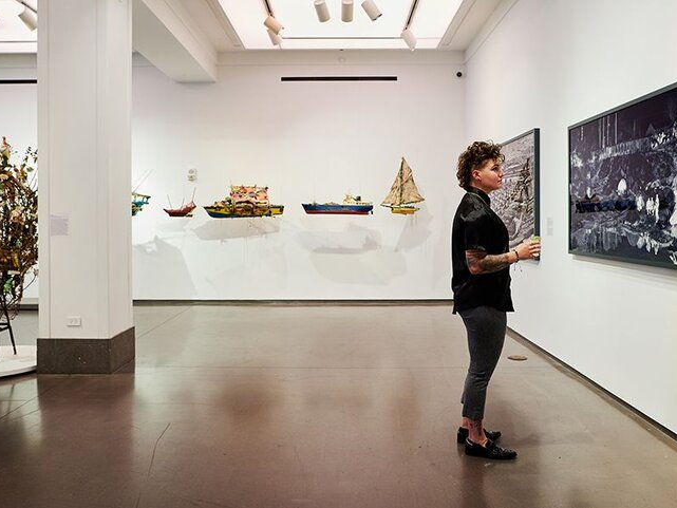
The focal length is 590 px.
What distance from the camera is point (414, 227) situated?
9.16 meters

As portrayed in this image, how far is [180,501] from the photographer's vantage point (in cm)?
259

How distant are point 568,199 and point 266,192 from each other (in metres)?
4.93

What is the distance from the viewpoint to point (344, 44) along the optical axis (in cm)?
863

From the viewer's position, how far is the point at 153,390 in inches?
172

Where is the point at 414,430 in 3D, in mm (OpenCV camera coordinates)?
(459, 1065, 3536)

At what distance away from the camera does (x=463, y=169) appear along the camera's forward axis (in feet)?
10.2

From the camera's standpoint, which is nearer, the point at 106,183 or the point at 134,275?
the point at 106,183

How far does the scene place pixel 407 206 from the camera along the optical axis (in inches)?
345

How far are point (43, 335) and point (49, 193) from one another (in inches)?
46.4

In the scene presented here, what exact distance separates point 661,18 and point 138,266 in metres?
7.81

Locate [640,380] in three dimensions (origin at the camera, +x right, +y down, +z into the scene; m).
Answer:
(1.91, 0.80, 3.71)

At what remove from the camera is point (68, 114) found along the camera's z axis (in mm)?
4814

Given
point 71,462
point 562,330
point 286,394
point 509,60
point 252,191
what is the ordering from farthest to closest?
point 252,191 → point 509,60 → point 562,330 → point 286,394 → point 71,462

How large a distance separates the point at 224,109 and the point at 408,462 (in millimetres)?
7310

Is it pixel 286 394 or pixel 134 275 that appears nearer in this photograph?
pixel 286 394

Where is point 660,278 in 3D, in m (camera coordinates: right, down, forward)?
(1.92, 0.14, 3.49)

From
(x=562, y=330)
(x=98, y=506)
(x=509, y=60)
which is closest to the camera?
(x=98, y=506)

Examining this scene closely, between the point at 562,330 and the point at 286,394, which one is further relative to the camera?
the point at 562,330

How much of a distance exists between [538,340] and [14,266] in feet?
15.9

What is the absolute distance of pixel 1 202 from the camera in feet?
16.1

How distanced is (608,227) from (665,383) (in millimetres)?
1167

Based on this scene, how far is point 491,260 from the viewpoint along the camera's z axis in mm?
2847
